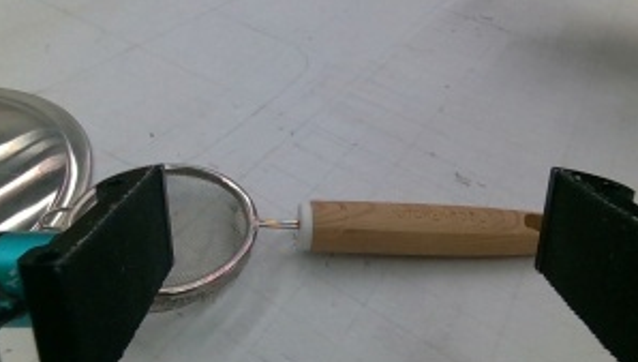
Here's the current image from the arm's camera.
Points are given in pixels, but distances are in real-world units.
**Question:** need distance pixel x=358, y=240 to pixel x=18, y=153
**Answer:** 15.7 centimeters

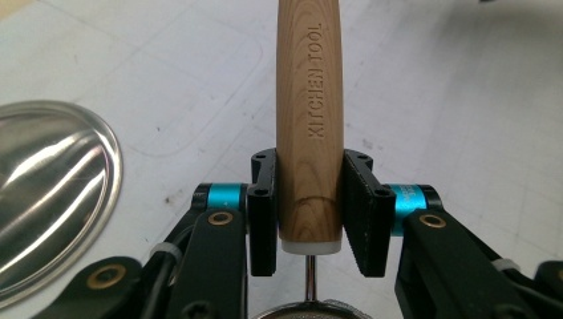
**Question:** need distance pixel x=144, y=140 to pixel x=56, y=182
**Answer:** 6.0 centimeters

